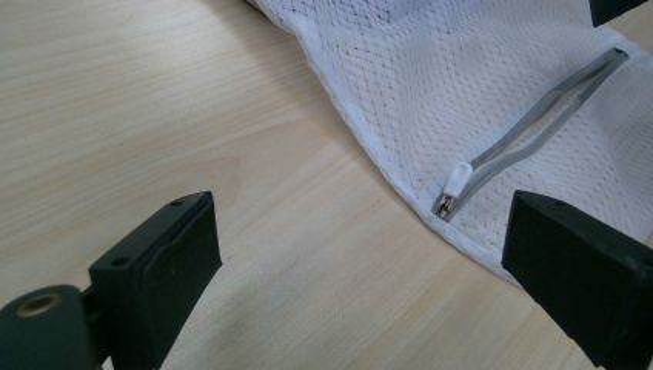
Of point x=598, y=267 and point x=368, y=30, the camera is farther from point x=368, y=30.
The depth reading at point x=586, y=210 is 184 mm.
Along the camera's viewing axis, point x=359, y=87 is 190 mm out.
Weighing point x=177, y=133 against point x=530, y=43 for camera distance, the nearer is point x=177, y=133.
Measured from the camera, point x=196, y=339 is 129 mm away.
